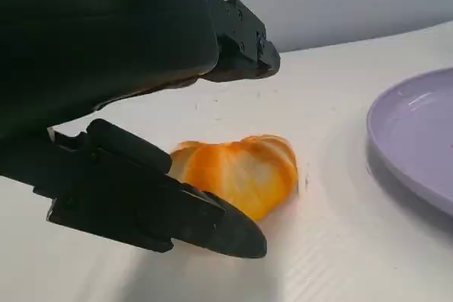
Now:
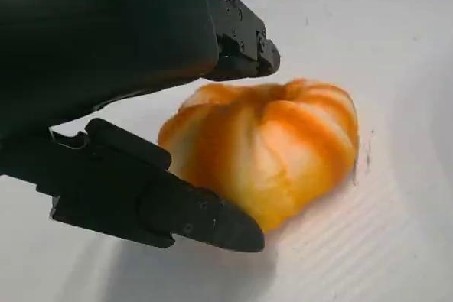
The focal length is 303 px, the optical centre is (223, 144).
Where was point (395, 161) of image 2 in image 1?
[325, 182]
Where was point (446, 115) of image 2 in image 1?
[355, 152]
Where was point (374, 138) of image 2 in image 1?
[310, 168]
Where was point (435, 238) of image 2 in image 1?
[354, 226]
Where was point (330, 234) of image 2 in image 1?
[284, 232]
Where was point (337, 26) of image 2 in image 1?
[278, 96]
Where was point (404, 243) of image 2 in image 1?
[335, 231]
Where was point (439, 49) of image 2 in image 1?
[348, 112]
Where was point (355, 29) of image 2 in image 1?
[291, 98]
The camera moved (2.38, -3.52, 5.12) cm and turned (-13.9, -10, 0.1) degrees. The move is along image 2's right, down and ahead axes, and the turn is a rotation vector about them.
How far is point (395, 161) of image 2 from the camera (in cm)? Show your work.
Match in image 1: (325, 182)
Lens distortion: small
With the camera's turn undone = (325, 182) rotated by (13.9, 10, -0.1) degrees = (388, 108)
Parallax in y = 108 - 161 = -53 px
Pixels from centre = 108 - 144 = -36 px
Depth = (focal length * move down - pixels from centre * move ahead) / parallax = (303 * (-3.52) - (-36) * 5.12) / (-53) = (-1066.56 - (-184.32)) / (-53) = -882.24 / (-53) = 16.6 cm
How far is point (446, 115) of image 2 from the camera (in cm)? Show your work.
Match in image 1: (355, 152)
Lens distortion: small
With the camera's turn undone = (355, 152) rotated by (13.9, 10, -0.1) degrees = (428, 74)
Parallax in y = 74 - 115 = -41 px
Pixels from centre = 74 - 144 = -70 px
Depth = (focal length * move down - pixels from centre * move ahead) / parallax = (303 * (-3.52) - (-70) * 5.12) / (-41) = (-1066.56 - (-358.4)) / (-41) = -708.16 / (-41) = 17.3 cm
